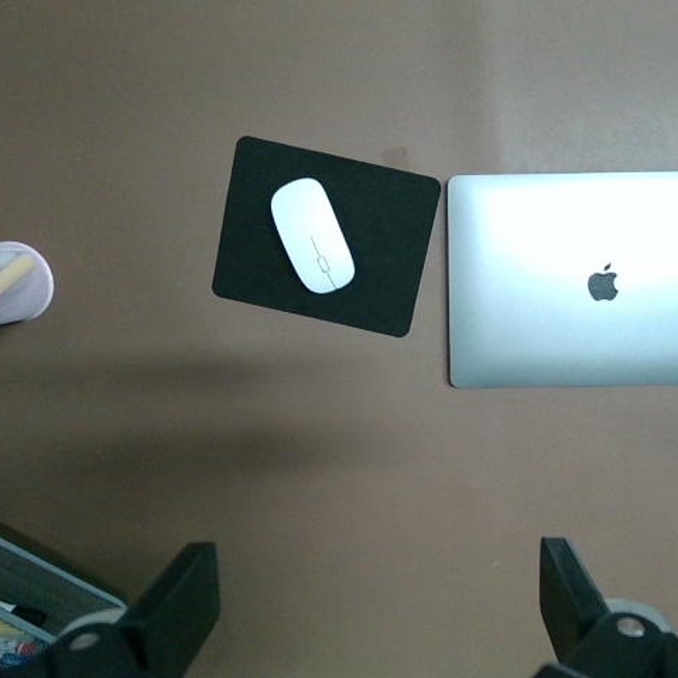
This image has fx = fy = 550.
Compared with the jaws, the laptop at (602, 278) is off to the right.
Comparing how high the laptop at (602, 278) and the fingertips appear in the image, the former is higher.
